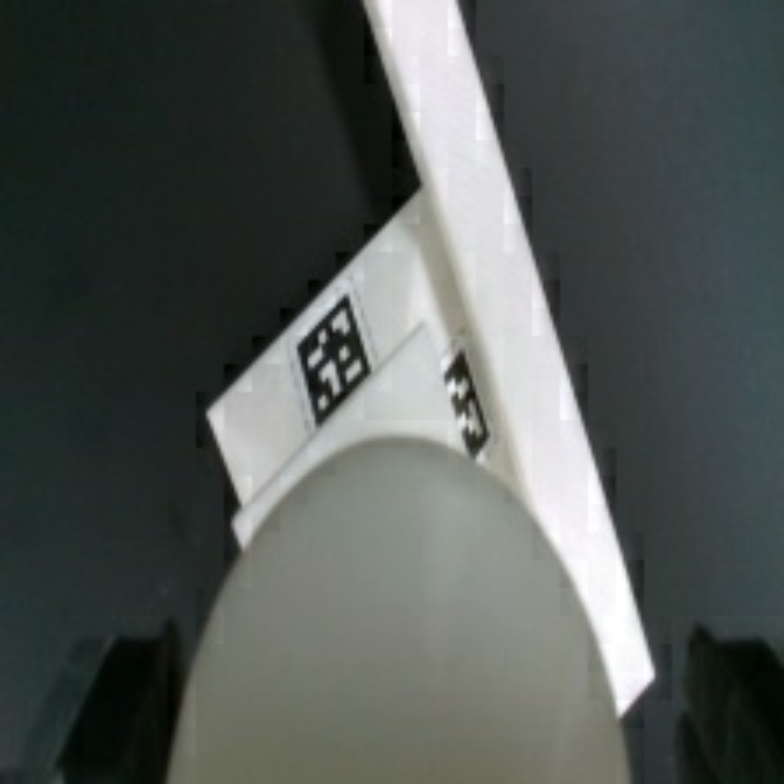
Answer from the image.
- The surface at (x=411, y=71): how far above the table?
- The surface at (x=411, y=71) is 1.2 inches above the table.
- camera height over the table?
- The camera is 7.7 inches above the table.
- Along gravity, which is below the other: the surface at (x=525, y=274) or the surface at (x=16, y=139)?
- Of the surface at (x=525, y=274) and the surface at (x=16, y=139), the surface at (x=16, y=139) is lower.
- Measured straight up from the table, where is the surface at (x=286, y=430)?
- The surface at (x=286, y=430) is 0.6 inches above the table.
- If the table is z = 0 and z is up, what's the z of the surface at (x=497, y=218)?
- Relative to the table, the height of the surface at (x=497, y=218) is 1.2 inches.
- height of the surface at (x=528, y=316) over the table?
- Measured up from the table, the surface at (x=528, y=316) is at 1.2 inches.
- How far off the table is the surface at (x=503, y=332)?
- Relative to the table, the height of the surface at (x=503, y=332) is 1.2 inches.
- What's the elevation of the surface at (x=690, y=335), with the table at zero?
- The surface at (x=690, y=335) is 0.0 inches above the table.
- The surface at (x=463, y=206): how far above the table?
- Measured up from the table, the surface at (x=463, y=206) is at 1.2 inches.
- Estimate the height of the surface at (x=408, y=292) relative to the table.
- Measured up from the table, the surface at (x=408, y=292) is at 0.7 inches.
